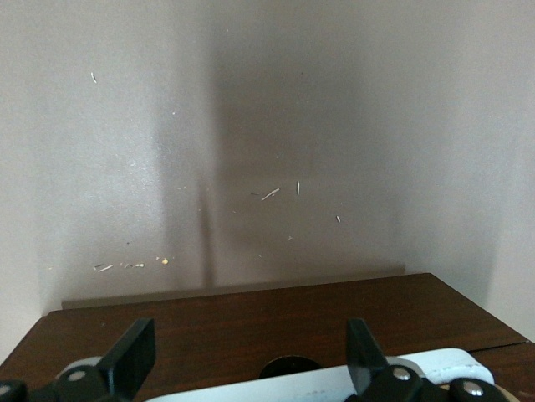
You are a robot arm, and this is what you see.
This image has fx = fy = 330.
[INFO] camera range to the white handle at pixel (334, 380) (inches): 5.9
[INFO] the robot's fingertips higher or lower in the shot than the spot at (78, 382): higher
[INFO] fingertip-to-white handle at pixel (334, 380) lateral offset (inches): right 1.6
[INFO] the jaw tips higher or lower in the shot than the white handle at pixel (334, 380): higher
